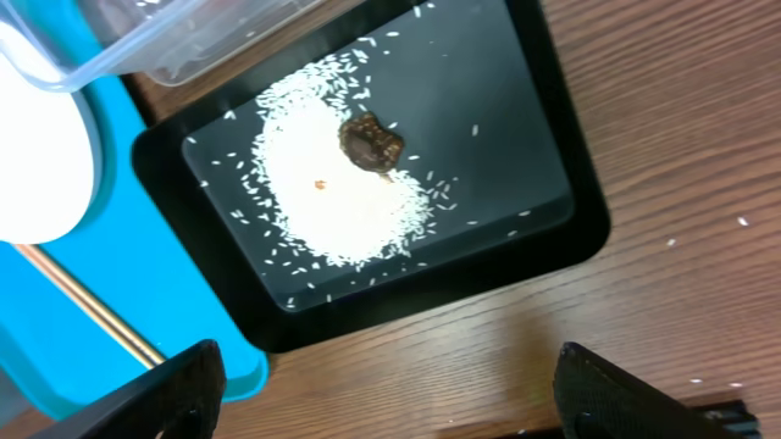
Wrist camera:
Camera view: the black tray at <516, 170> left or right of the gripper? right
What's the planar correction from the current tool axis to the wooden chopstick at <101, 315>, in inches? 10.7 inches to the left, then 6.6 inches down
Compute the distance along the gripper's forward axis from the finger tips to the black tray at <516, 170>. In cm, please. 18.2 centimeters
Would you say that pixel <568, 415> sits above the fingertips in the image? no
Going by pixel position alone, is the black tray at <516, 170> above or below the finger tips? above
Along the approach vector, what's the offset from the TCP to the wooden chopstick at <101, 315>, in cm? 22.5 centimeters
